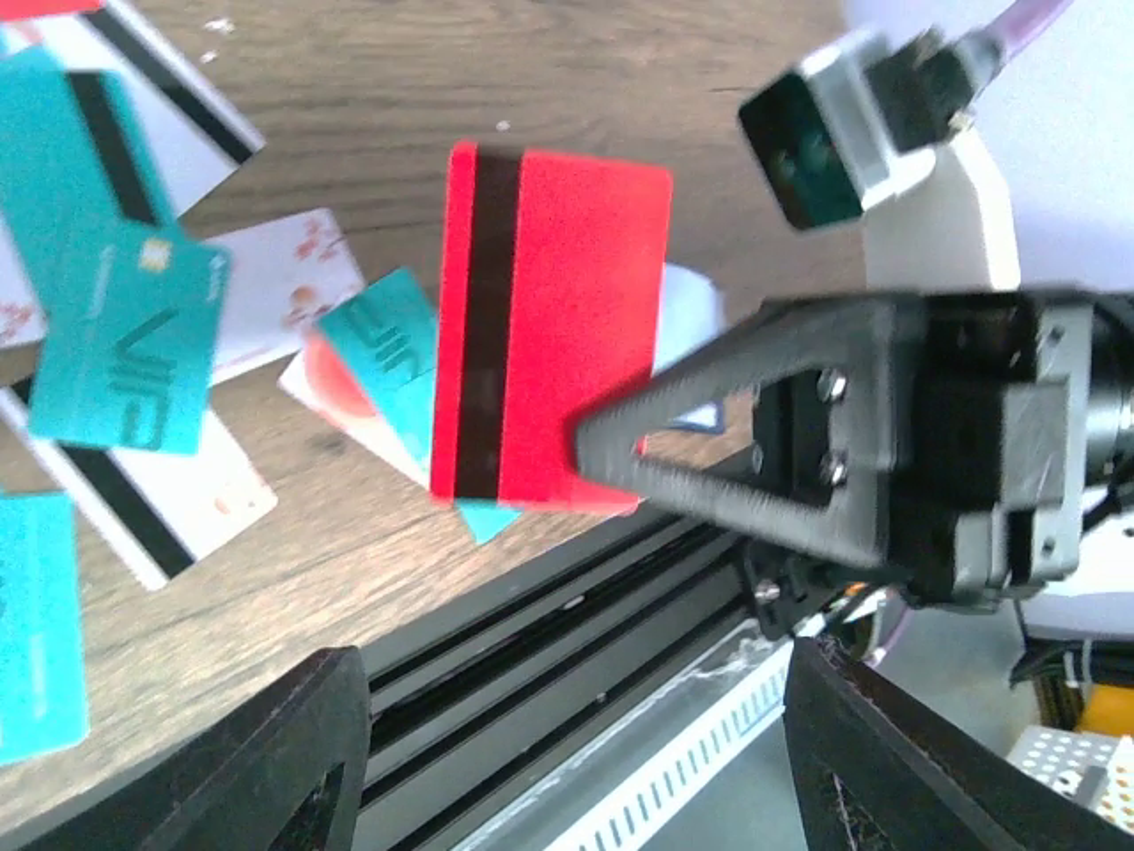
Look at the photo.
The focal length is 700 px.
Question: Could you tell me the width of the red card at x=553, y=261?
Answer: 5.2 cm or so.

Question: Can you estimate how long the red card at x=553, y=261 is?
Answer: I make the red card at x=553, y=261 about 8.5 cm.

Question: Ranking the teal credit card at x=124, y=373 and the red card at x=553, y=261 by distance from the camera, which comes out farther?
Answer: the teal credit card

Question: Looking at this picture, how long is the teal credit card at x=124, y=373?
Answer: Best guess, 8.5 cm.

